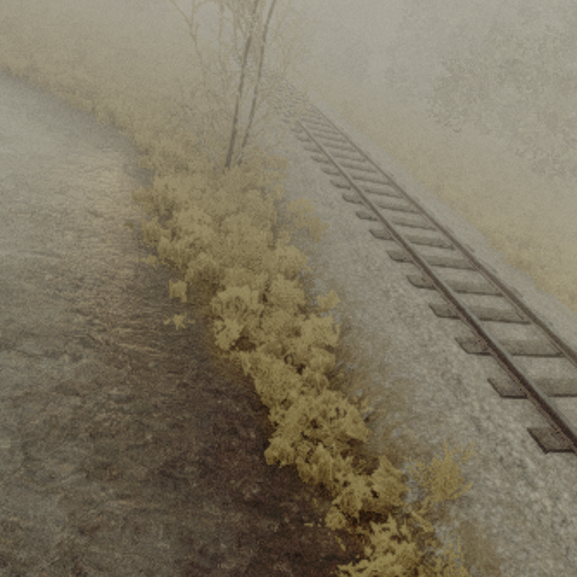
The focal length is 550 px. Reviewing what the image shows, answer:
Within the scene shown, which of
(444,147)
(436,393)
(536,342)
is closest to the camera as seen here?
(436,393)

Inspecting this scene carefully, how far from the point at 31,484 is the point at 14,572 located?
89 centimetres

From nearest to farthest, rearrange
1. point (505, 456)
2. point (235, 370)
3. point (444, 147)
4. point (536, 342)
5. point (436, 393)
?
point (505, 456), point (436, 393), point (235, 370), point (536, 342), point (444, 147)

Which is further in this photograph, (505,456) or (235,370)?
(235,370)

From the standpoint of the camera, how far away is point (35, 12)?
25684 mm

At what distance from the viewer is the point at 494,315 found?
9.23 m

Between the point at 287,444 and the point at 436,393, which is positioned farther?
the point at 436,393

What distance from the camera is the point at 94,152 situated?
13812 millimetres

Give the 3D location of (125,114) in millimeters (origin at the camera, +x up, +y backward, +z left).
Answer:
(4886, -16400, 4414)

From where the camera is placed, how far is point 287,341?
791cm

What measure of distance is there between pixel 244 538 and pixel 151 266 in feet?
17.4

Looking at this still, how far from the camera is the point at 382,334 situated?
8.24 metres

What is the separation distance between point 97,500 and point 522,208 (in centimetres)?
1761

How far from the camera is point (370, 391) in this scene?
722 cm

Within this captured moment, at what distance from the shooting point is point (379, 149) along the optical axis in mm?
19806

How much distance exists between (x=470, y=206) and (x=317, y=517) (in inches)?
517

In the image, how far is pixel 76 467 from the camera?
5904mm

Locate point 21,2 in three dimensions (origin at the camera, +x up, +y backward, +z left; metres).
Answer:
(13.26, -27.80, 12.02)

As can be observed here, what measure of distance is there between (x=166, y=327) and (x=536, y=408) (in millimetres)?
5240

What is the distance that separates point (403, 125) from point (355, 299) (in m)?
20.1

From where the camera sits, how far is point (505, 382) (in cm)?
738

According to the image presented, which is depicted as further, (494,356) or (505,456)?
(494,356)
